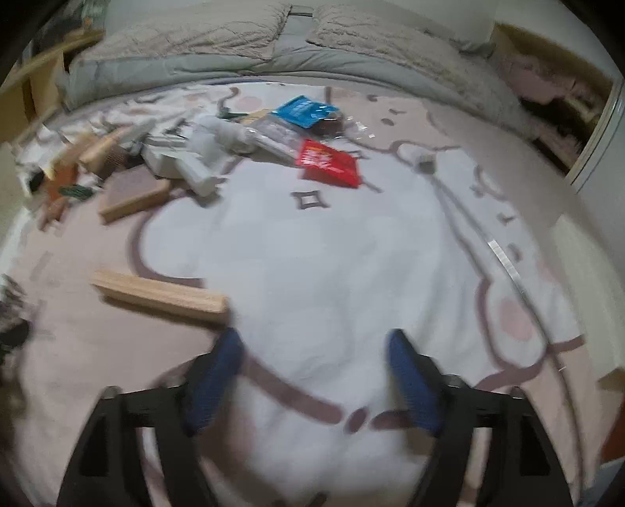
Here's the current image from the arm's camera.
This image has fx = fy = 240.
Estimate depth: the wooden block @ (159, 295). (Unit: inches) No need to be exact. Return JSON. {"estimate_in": 5}
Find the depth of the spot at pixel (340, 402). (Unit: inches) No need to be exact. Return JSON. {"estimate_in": 4}
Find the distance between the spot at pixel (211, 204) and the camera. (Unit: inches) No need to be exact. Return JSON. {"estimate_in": 7}
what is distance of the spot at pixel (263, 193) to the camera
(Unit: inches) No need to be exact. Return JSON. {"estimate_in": 8}
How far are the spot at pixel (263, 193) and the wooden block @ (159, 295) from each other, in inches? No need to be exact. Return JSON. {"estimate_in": 5}
